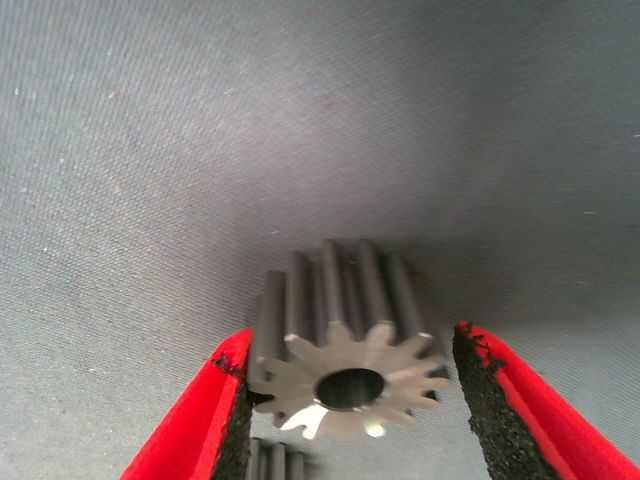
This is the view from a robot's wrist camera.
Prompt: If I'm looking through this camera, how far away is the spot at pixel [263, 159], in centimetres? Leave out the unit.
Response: 7.5

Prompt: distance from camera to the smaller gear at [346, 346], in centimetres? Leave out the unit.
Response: 7.0

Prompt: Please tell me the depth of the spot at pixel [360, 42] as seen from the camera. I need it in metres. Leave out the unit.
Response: 0.065

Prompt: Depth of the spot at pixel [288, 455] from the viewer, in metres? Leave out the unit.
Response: 0.143

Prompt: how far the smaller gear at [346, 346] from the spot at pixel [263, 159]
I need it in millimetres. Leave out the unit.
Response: 39

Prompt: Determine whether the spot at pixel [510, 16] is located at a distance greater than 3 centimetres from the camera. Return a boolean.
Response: True

